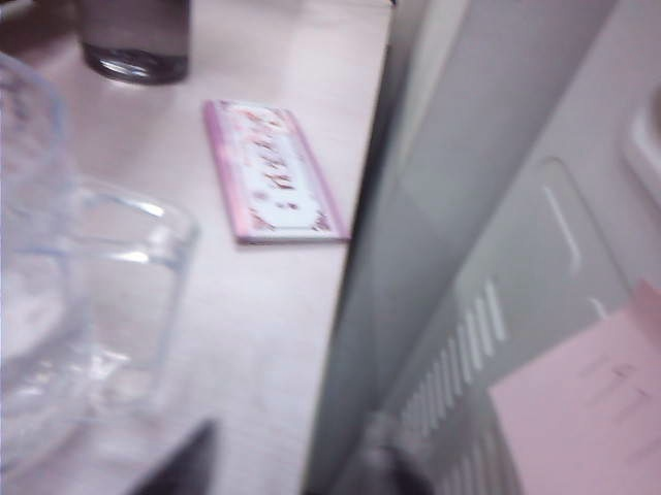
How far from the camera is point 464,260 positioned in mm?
392

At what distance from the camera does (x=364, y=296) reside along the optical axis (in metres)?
0.44

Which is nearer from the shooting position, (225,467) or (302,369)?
(225,467)

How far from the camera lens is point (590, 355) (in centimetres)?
17.6

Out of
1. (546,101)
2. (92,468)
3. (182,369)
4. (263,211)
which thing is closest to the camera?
(92,468)

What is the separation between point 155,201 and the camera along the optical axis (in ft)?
0.77

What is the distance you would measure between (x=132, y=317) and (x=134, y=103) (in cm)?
17.1

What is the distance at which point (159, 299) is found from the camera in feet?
0.64

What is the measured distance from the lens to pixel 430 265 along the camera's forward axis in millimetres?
402

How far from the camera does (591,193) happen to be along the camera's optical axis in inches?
8.64

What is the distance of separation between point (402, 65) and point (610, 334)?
0.53 m

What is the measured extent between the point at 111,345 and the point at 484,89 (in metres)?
0.26

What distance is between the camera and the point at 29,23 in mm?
339

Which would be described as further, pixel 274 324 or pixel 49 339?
pixel 274 324

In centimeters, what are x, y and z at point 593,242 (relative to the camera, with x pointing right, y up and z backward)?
(11.2, 0.3, -20.9)

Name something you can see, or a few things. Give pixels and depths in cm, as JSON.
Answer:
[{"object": "counter", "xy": [258, 310], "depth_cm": 20.4}]

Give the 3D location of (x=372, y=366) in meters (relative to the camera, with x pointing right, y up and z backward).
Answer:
(0.035, -0.127, -0.503)

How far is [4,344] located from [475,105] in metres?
0.28
